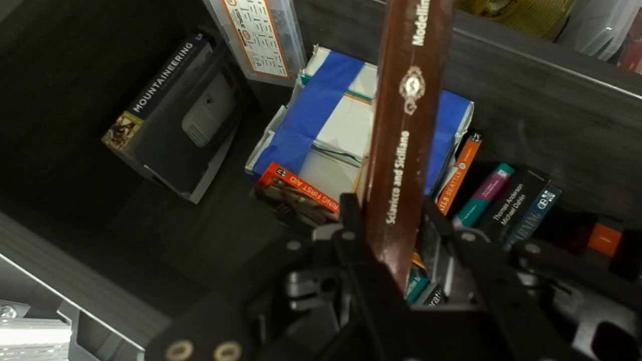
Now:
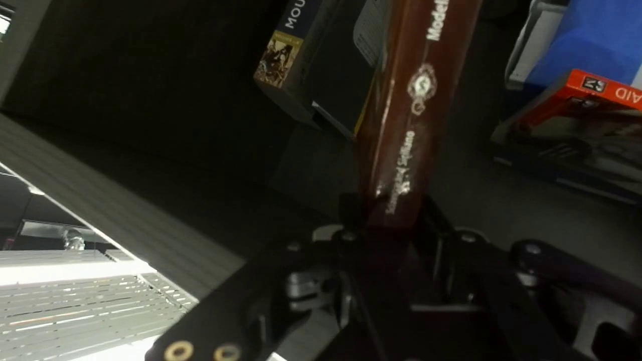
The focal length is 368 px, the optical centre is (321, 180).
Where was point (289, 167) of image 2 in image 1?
[129, 215]
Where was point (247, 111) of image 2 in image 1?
[94, 164]
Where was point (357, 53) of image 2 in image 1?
[189, 135]
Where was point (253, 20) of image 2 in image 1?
[110, 100]
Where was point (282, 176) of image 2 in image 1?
[121, 222]
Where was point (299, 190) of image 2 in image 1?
[134, 234]
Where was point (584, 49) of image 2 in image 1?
[281, 156]
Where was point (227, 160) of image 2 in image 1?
[68, 201]
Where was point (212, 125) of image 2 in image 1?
[59, 171]
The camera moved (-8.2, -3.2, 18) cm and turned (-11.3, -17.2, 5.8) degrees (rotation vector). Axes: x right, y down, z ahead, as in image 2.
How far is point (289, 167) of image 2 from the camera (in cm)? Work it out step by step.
Match in image 1: (129, 215)
Lens distortion: small
Without the rotation = (129, 215) rotated by (11.3, 17.2, -5.8) degrees = (255, 154)
Parallax in x = 255 - 289 = -34 px
Pixels from centre = 255 - 321 = -66 px
Depth = (focal length × move right - pixels from centre × move ahead) / parallax = (368 × (-8.2) - (-66) × 18) / (-34) = (-3017.6 - (-1188)) / (-34) = -1829.6 / (-34) = 53.8 cm
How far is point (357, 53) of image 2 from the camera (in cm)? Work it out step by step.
Match in image 1: (189, 135)
Lens distortion: small
Without the rotation = (189, 135) rotated by (11.3, 17.2, -5.8) degrees = (295, 71)
Parallax in x = 295 - 357 = -62 px
Pixels from centre = 295 - 321 = -26 px
Depth = (focal length × move right - pixels from centre × move ahead) / parallax = (368 × (-8.2) - (-26) × 18) / (-62) = (-3017.6 - (-468)) / (-62) = -2549.6 / (-62) = 41.1 cm
